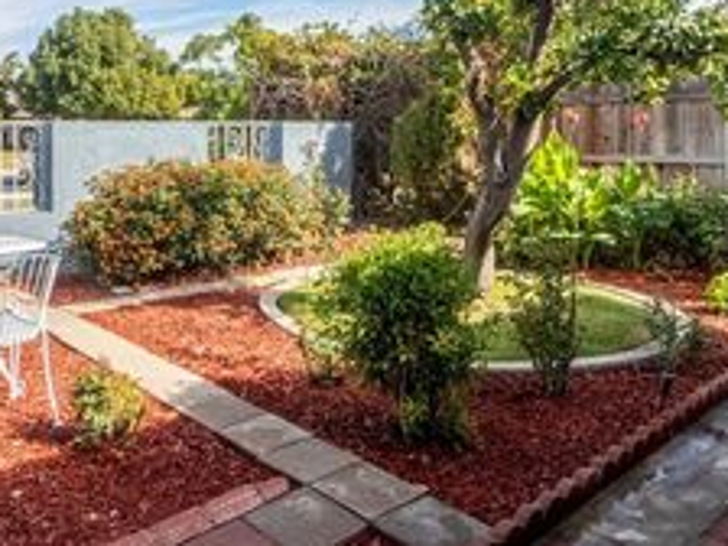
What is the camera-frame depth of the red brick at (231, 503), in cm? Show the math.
Edge pixels: (208, 517), (260, 495)
Actual span parallel to the image plane ≈ 26.2 cm
Apparent span = √((260 − 208)² + (517 − 495)²) = 56 px
Focal length ≈ 730 px
Depth = focal length × actual span / apparent span = 730 × 26.2 / 56 = 341.5 cm
